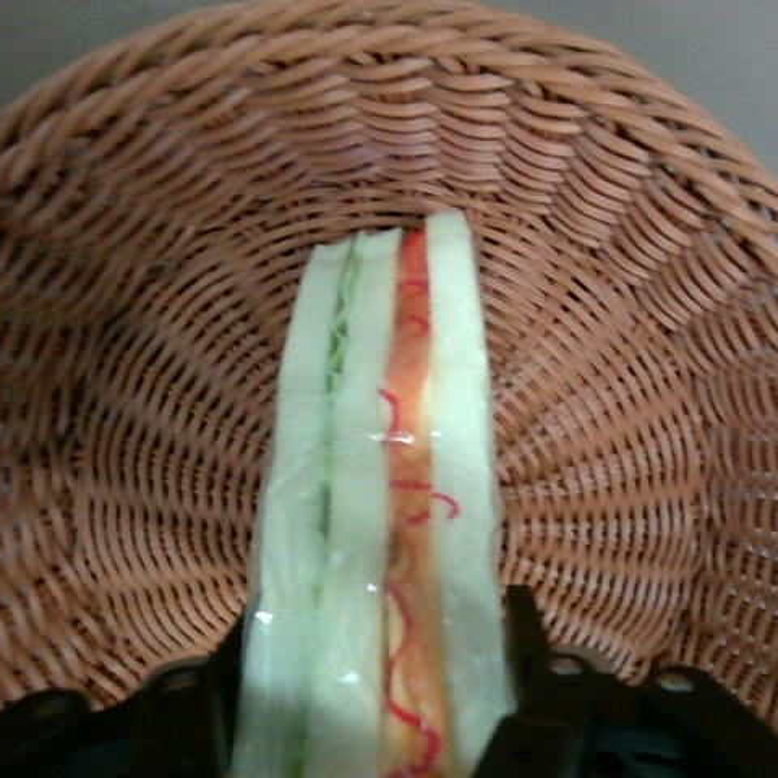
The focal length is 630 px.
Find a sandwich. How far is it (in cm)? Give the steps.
Pixel: (386, 519)
Endpoints: (263, 494), (498, 494)
Apparent span = 498 - 263 = 235 px
Physical span: about 4.9 cm
Depth = focal length * physical span / apparent span = 630 * 4.9 / 235 = 13.1 cm
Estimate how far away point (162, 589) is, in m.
0.213
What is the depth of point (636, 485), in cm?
21.4
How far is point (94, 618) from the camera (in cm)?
21.4
